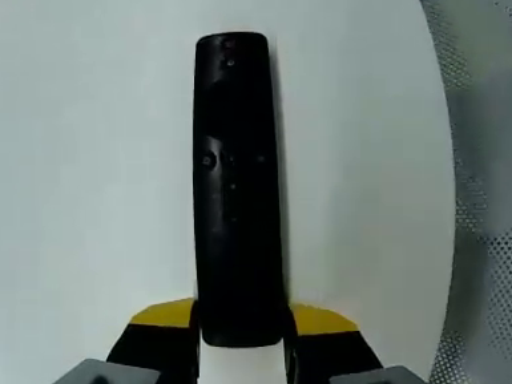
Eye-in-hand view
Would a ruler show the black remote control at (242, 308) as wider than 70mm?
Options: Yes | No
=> No
